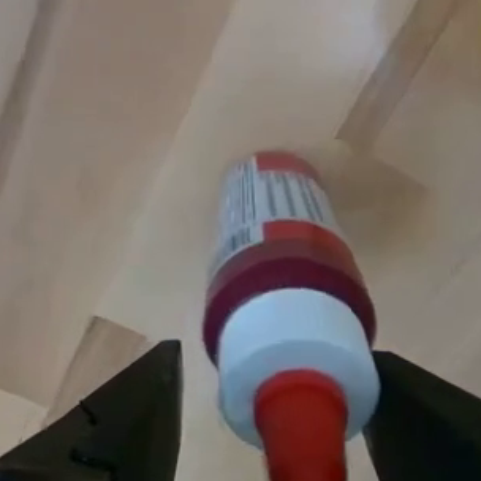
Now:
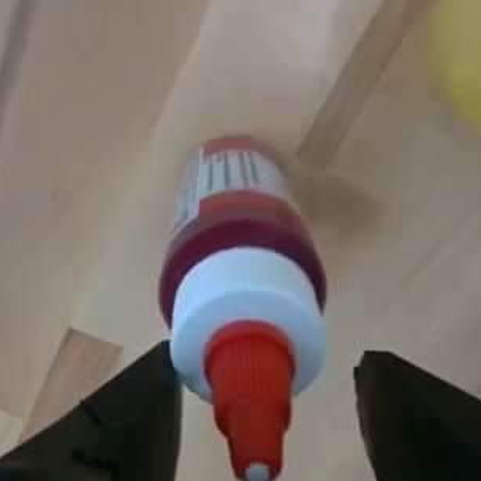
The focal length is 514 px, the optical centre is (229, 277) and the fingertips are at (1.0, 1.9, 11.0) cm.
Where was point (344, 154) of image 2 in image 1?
[387, 137]
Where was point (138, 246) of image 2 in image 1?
[168, 238]
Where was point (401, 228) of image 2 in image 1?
[445, 217]
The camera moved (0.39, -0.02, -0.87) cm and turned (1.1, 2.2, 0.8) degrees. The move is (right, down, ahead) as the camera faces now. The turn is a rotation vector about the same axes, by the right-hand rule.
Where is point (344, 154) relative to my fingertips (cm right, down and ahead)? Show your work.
Match in image 1: (387, 137)
Lens distortion: small
With the camera's turn undone = (387, 137) rotated by (-1.1, -2.2, -0.8) degrees = (363, 147)
Parallax in x = 363 - 344 = 19 px
Pixels from centre = 363 - 229 = 134 px
Depth = (focal length * move right - pixels from centre * move ahead) / parallax = (514 * 0.39 - 134 * (-0.87)) / 19 = (200.46 - (-116.58)) / 19 = 317.04 / 19 = 16.7 cm
Right of the camera = (x - centre x) * depth / focal length = (344 - 229) * 16.7 / 514 = 3.7 cm
Down from the camera = (y - centre y) * depth / focal length = (154 - 277) * 16.7 / 514 = -4.0 cm
From the fingertips = (right, down, depth) - fingertips = (3.7, -4.0, 16.7) - (1.0, 1.9, 11.0) = (2.7, -5.9, 5.7) cm
Would closing now pinch that exact spot? no
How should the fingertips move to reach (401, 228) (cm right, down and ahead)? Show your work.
Match in image 1: (445, 217)
Lens distortion: small
With the camera's turn undone = (445, 217) rotated by (-1.1, -2.2, -0.8) degrees = (421, 225)
Parallax in x = 421 - 401 = 20 px
Pixels from centre = 421 - 229 = 192 px
Depth = (focal length * move right - pixels from centre * move ahead) / parallax = (514 * 0.39 - 192 * (-0.87)) / 20 = (200.46 - (-167.04)) / 20 = 367.5 / 20 = 18.4 cm
Right of the camera = (x - centre x) * depth / focal length = (401 - 229) * 18.4 / 514 = 6.2 cm
Down from the camera = (y - centre y) * depth / focal length = (228 - 277) * 18.4 / 514 = -1.8 cm
From the fingertips = (right, down, depth) - fingertips = (6.2, -1.8, 18.4) - (1.0, 1.9, 11.0) = (5.2, -3.7, 7.4) cm
Would closing now pinch that exact spot? no
